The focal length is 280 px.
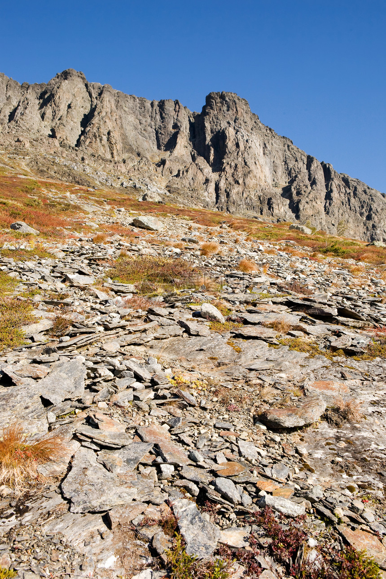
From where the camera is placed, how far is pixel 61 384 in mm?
5699

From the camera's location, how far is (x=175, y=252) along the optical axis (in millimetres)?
19891

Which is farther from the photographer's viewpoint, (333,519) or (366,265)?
(366,265)

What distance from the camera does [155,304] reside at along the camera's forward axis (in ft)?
36.5

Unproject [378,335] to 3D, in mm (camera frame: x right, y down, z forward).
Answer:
(6457, 1589, 9836)

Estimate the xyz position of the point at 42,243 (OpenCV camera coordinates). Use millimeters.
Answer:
(-9633, -2981, 18094)

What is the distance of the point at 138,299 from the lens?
11328 mm

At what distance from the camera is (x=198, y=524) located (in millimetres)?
3479

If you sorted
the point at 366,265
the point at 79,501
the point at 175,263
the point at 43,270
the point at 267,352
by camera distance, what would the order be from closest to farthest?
the point at 79,501 < the point at 267,352 < the point at 43,270 < the point at 175,263 < the point at 366,265

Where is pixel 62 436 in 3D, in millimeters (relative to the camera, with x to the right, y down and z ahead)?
(-2090, 2363, 4520)

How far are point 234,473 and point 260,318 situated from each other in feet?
22.2

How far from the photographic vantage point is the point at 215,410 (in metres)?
5.88

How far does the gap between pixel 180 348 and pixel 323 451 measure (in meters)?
4.47

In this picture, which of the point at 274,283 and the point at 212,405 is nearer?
the point at 212,405

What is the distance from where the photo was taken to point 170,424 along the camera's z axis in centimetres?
532

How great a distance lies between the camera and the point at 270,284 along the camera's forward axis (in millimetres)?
15297

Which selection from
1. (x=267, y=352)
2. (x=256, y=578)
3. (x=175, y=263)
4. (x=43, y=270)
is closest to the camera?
(x=256, y=578)

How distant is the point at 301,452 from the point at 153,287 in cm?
924

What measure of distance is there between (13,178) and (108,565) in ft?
206

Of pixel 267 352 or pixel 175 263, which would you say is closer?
pixel 267 352

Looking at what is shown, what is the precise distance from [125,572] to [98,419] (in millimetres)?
2378

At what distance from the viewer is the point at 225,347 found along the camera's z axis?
8.54m

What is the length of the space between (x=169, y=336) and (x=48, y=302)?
184 inches
